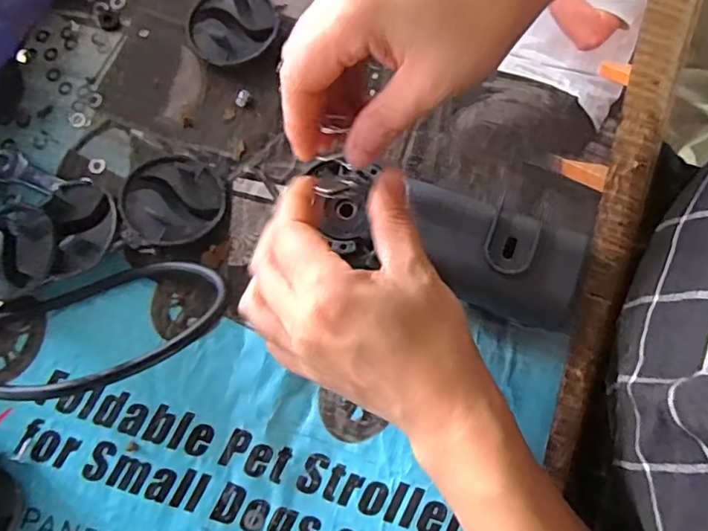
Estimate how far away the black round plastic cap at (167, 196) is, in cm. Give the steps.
Edges: (119, 201), (228, 201)
Physical span ~ 6.4 cm
Apparent span = 228 - 119 = 109 px
Focal length ~ 560 px
Depth = focal length * physical span / apparent span = 560 * 6.4 / 109 = 32.9 cm
